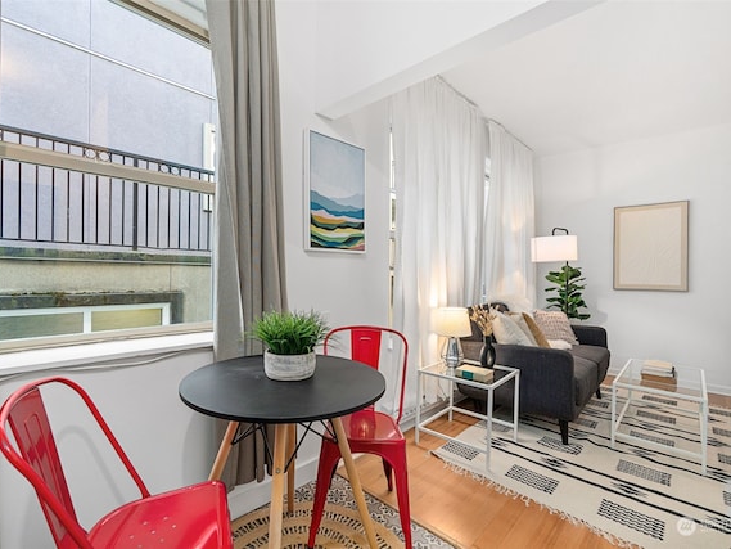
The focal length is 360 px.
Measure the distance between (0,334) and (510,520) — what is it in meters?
2.31

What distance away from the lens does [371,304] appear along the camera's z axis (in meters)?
2.43

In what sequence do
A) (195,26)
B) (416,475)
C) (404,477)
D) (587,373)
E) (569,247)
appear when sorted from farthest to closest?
(569,247) → (587,373) → (416,475) → (195,26) → (404,477)

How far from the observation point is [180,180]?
174cm

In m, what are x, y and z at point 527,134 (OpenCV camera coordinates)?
(1.85, -1.60, 4.11)

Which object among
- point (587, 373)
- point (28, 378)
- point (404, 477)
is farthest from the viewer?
point (587, 373)

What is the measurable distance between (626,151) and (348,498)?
15.5ft

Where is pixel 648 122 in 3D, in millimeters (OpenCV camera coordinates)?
(2909, -1561, 3710)

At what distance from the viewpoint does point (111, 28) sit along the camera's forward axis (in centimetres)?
156

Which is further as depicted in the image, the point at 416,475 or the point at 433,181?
the point at 433,181

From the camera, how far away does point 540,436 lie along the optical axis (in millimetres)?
2589

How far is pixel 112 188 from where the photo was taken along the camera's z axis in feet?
5.15

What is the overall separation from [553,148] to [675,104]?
1304mm

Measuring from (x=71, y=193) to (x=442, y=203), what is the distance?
7.96ft

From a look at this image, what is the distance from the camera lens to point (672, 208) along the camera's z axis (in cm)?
394

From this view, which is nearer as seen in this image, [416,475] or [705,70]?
[416,475]

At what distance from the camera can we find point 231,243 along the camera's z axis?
63.5 inches

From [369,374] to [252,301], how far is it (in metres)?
0.67

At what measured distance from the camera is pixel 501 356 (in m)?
2.72

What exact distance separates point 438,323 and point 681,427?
208cm

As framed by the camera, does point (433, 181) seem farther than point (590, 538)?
Yes

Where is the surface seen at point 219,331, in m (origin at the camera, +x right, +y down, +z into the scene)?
(-0.67, 0.26, 1.61)

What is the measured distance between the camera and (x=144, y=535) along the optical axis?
0.96 m
